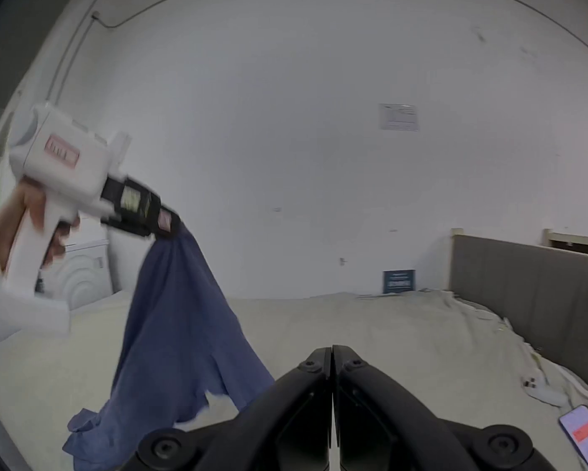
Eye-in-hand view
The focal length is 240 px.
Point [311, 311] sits 100 cm from the camera.
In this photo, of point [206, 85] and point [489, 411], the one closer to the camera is point [489, 411].
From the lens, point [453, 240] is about 102 cm away.
